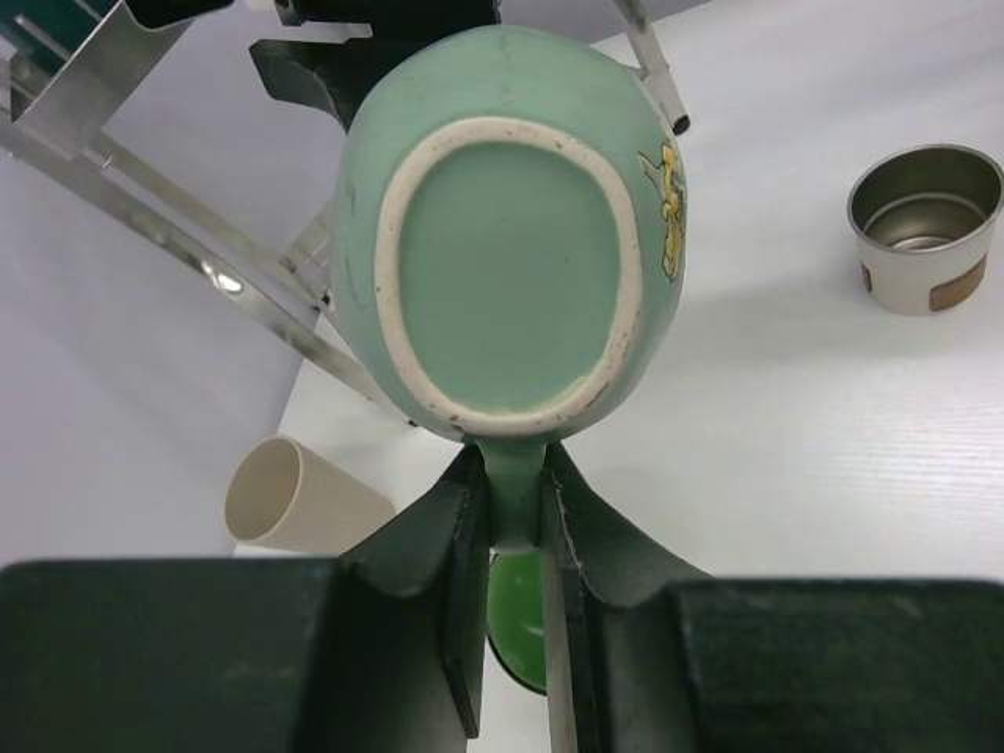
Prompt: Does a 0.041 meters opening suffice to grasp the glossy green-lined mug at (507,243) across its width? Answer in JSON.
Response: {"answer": false}

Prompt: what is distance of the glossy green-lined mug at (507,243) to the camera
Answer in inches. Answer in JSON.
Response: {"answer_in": 4}

